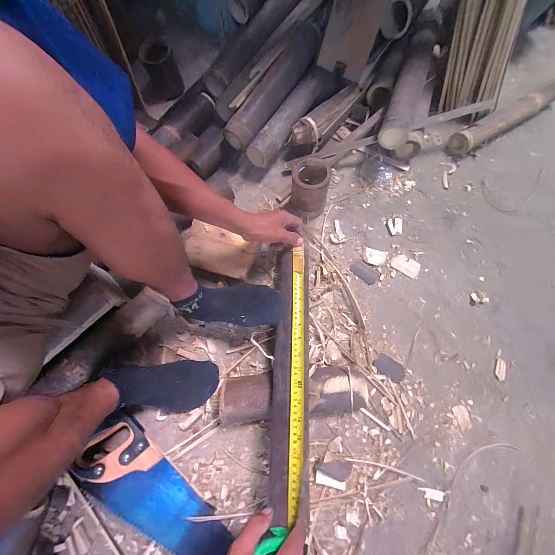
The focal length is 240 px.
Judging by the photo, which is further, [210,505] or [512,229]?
[512,229]

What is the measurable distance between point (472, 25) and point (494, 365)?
2.910 ft

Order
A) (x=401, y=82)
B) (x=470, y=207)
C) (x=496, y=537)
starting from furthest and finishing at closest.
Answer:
(x=470, y=207), (x=401, y=82), (x=496, y=537)

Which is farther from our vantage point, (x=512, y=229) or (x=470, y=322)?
(x=512, y=229)

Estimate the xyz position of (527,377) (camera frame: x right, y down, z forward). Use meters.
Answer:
(0.528, 0.211, 0.506)

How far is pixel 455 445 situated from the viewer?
473mm

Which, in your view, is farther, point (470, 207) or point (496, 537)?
point (470, 207)

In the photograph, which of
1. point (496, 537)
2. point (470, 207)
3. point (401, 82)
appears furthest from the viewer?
point (470, 207)

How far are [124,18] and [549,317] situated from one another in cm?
120.0

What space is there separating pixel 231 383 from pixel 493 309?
606mm

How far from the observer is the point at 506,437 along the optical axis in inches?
18.55

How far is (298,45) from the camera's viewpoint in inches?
22.92

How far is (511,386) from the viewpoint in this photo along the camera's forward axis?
50.1 centimetres

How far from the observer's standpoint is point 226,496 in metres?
0.46

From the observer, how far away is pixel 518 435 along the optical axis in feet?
1.55

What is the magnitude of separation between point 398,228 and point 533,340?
0.38 meters

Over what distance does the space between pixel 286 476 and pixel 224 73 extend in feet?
2.91

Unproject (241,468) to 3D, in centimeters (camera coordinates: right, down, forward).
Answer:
(-7.2, 37.8, 47.4)

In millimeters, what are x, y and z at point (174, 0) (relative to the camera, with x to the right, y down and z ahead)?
(-237, -639, 552)

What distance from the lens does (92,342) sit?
1.561 ft

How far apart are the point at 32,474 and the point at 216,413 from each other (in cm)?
32.5

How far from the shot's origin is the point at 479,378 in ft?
1.66

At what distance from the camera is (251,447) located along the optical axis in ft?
1.59
